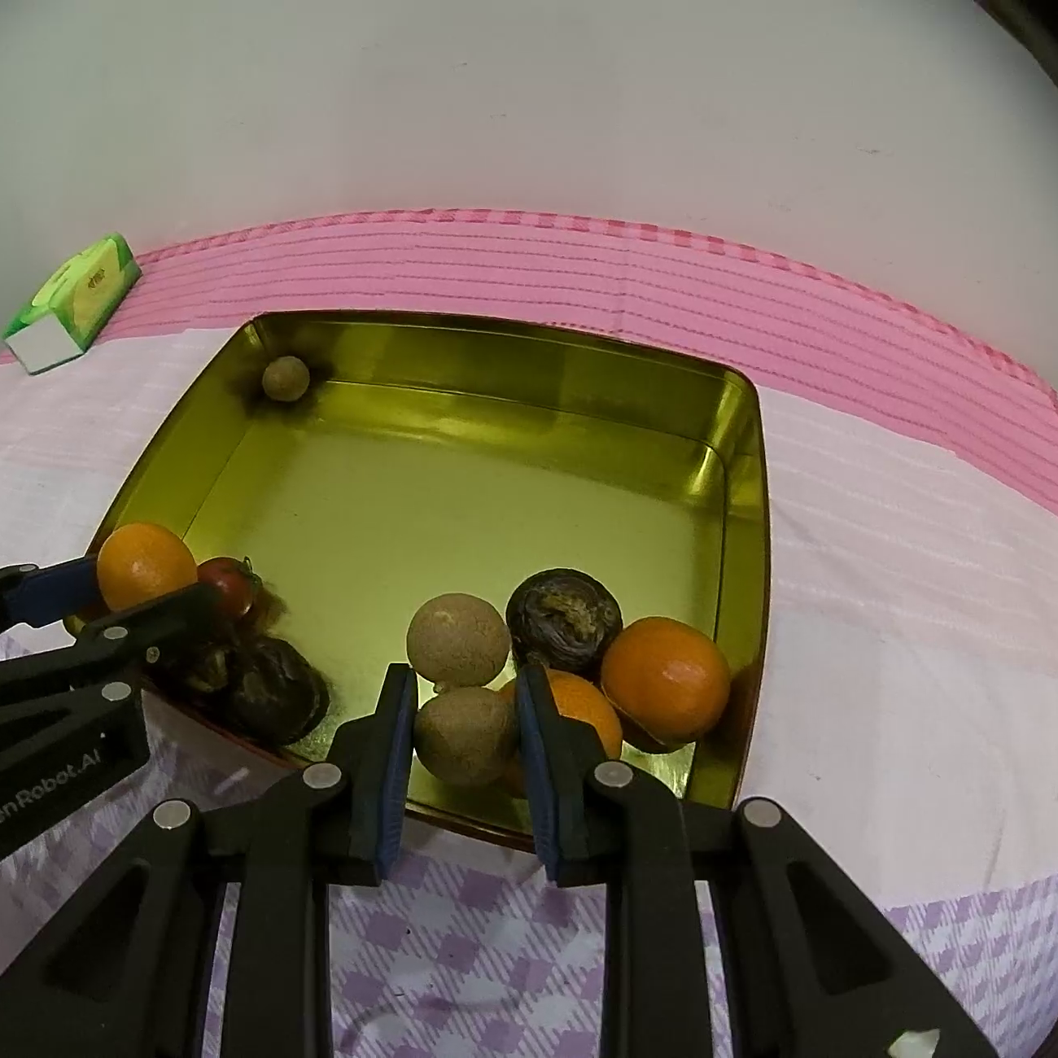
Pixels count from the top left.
[INFO] the small tan-brown round fruit near <459, 640> - width: 2.5cm.
[INFO] the red fruit near <233, 578> depth: 17.9cm.
[INFO] the small tan-brown round fruit near <459, 640> vs the dark wrinkled fruit near <273, 699> nearer: The small tan-brown round fruit.
